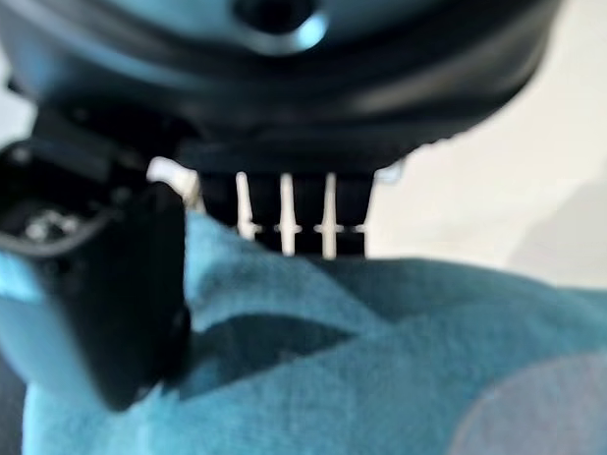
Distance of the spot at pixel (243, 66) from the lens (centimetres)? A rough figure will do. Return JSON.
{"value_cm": 5}

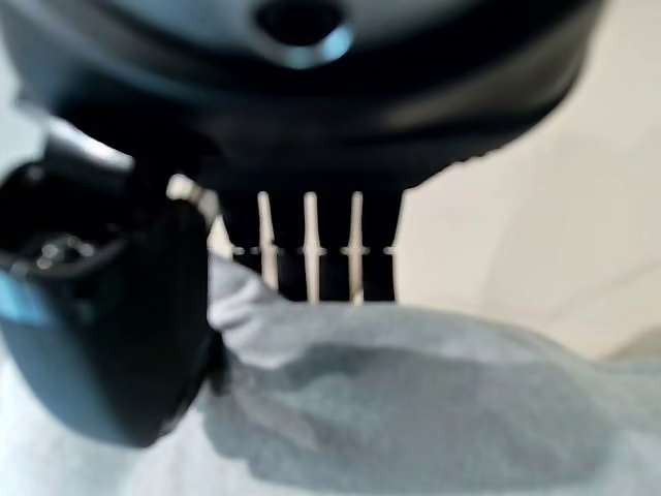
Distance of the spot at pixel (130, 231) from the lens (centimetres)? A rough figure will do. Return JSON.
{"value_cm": 6}

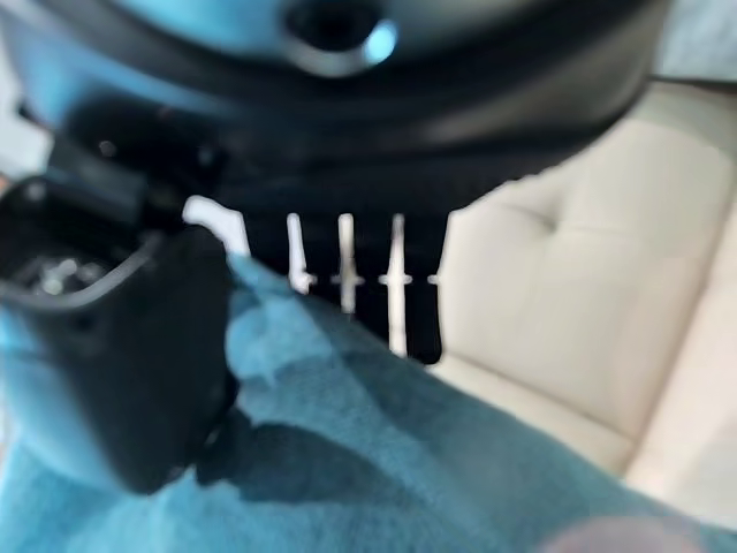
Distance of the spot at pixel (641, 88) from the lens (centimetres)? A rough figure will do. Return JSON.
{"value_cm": 7}

